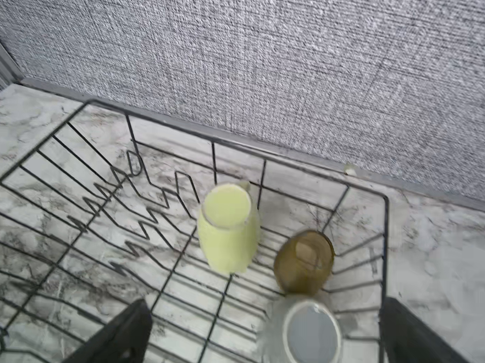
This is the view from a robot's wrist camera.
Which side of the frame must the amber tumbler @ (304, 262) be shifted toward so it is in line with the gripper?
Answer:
Left
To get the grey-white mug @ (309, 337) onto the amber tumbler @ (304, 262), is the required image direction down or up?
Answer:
Up
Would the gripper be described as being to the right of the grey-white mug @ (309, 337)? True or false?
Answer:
False
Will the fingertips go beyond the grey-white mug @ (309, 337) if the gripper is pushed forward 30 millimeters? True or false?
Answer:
False
